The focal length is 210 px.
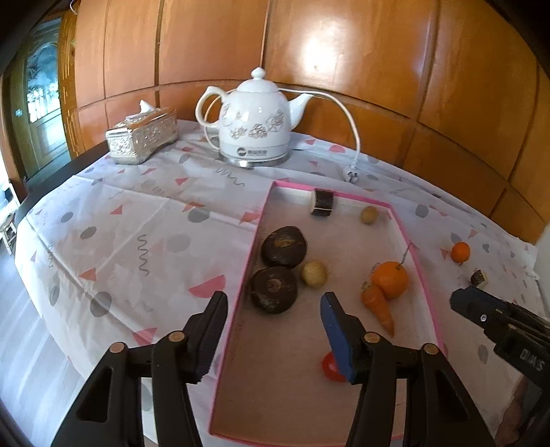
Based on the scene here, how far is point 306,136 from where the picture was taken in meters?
0.467

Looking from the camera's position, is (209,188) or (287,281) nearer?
(287,281)

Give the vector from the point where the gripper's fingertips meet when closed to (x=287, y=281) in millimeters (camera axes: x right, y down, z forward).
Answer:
(13, 2, 49)

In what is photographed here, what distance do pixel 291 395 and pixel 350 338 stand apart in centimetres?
9.6

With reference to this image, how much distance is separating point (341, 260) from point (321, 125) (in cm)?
38.3

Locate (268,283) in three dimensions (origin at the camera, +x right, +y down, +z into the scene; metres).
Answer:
(-0.004, 0.038, 0.176)

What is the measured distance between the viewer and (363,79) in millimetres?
347

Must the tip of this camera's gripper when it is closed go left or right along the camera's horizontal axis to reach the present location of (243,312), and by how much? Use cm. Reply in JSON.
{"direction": "left", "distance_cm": 2.5}

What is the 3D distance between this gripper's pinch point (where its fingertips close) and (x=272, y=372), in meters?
0.070

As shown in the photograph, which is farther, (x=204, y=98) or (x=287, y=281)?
(x=204, y=98)

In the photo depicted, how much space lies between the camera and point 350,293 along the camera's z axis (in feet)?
0.662

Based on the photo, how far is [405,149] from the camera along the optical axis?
41.9cm

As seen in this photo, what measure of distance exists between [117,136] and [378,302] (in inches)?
22.62

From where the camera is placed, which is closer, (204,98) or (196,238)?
(196,238)

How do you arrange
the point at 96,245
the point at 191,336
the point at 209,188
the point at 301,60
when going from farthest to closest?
the point at 301,60
the point at 209,188
the point at 96,245
the point at 191,336

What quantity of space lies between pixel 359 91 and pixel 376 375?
0.527 metres

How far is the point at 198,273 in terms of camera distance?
206 mm

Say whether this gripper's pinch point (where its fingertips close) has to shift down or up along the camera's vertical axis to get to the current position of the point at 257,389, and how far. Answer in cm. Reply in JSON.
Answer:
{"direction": "down", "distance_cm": 7.9}

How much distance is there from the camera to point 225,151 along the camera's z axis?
390 mm

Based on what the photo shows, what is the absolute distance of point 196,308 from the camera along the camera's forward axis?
0.176 m

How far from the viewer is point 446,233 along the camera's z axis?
32.0 cm

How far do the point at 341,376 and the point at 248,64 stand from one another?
2.046 ft

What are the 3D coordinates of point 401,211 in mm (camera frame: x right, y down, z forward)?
(238, -50, 336)

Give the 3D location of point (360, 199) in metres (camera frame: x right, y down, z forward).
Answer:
(0.130, -0.059, 0.294)

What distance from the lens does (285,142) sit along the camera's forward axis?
0.391m

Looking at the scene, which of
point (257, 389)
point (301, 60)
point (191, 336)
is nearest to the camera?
point (191, 336)

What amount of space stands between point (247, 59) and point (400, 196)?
0.498 meters
